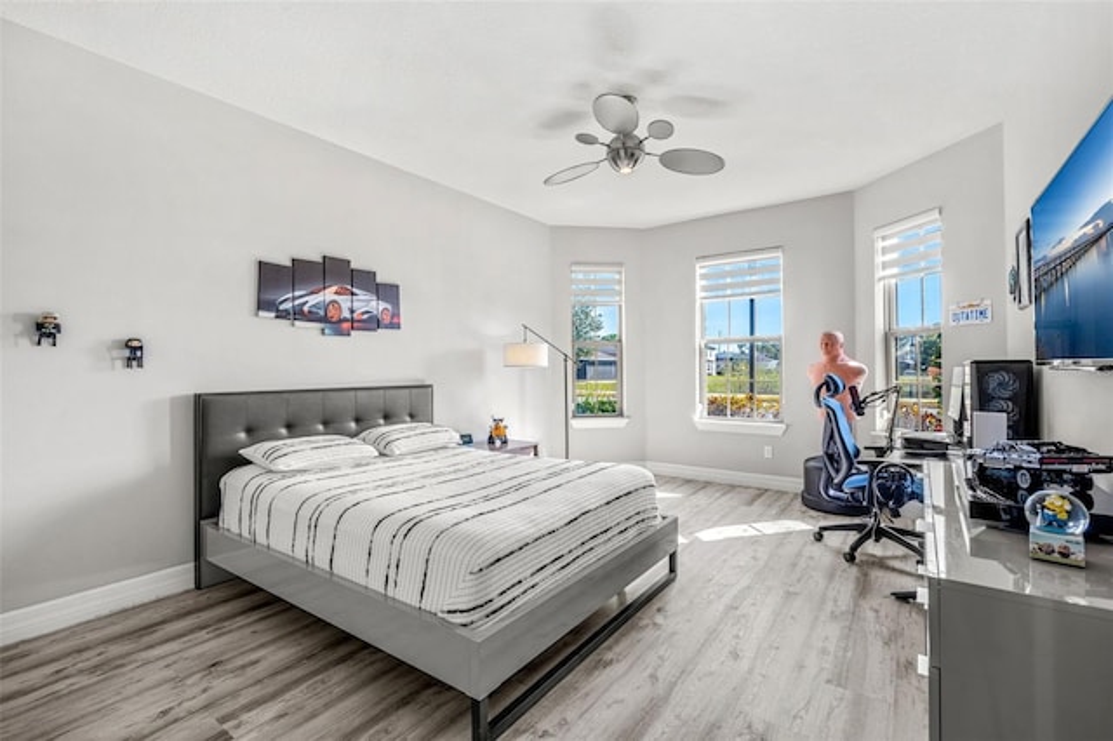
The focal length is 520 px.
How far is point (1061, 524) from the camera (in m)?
1.150
